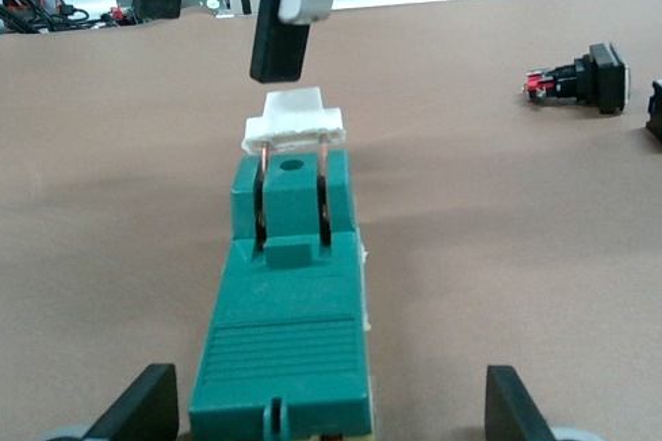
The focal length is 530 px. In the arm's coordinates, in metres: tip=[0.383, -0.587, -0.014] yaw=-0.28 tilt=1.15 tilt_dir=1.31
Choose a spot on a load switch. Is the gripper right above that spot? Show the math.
Load switch: at (286, 315)
Spot straight below the gripper: (331, 396)
Error right in the image ≈ -0.009 m
Error up in the image ≈ -0.002 m
Image right, in the arm's axes = (cos(yaw), sin(yaw)) = (cos(-0.28), sin(-0.28)) = (0.961, -0.276)
Image up, in the arm's axes = (-sin(yaw), cos(yaw)) = (0.276, 0.961)
Move = error right × image right + error up × image up = -0.009 × (0.961, -0.276) + (-0.002) × (0.276, 0.961) = (-0.009, 0.001) m
Target = tip + move = (0.383, -0.587) + (-0.009, 0.001) = (0.374, -0.586) m
Distance to move = √((-0.009)² + 0.001²) = 0.009 m
Lined up (within 0.02 m)? 0.009 < 0.02, so yes
